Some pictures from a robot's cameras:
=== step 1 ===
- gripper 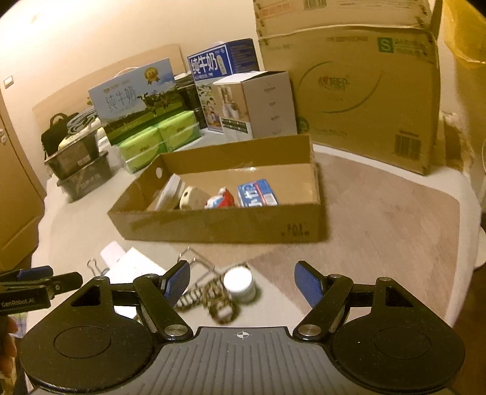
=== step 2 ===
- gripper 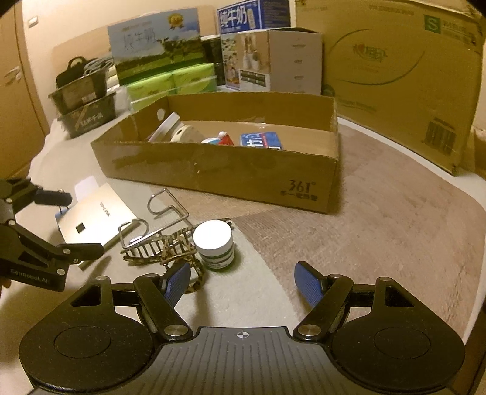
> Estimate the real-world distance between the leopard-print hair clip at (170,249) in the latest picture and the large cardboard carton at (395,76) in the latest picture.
~0.419 meters
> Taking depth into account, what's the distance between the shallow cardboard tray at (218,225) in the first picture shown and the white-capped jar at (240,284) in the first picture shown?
~0.094 meters
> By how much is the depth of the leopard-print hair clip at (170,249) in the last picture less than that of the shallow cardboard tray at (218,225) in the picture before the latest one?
0.112 meters
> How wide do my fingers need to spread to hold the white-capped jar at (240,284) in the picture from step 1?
~0.031 meters
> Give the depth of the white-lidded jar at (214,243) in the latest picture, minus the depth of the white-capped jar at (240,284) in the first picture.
-0.057 meters
